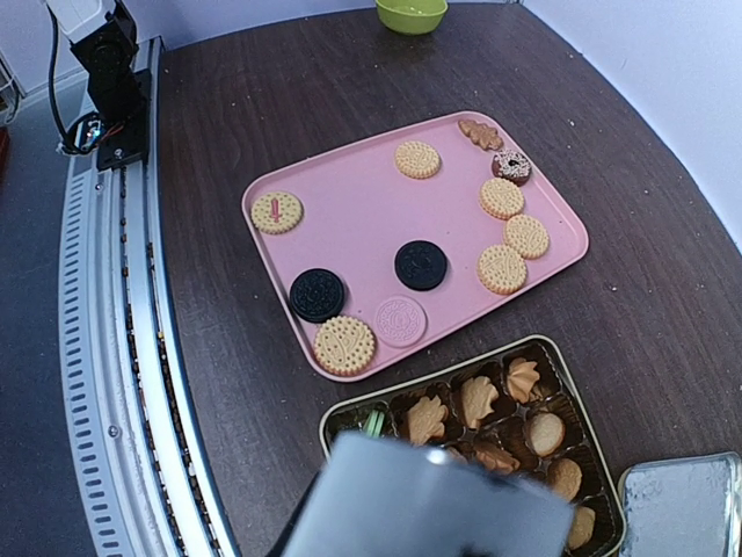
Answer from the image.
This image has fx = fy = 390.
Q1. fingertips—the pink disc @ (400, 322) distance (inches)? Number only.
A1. 9.1

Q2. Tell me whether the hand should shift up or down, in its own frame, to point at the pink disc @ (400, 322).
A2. down

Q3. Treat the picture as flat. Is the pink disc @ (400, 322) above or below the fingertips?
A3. above

